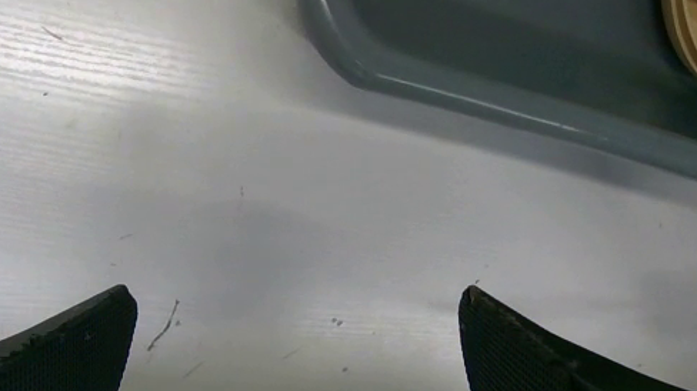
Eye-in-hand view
Input: How far laterally do the gripper fingers have to travel to be aligned with the tray located at (502, 3)? Reply in plain English.
Output: 13.8 centimeters to the right to line up with the tray located at (502, 3).
Input: Along the line the hand is pointing, how far ahead of the fingertips does the tray located at (502, 3) lie? Tell me briefly.
Output: Still 30.1 centimeters.
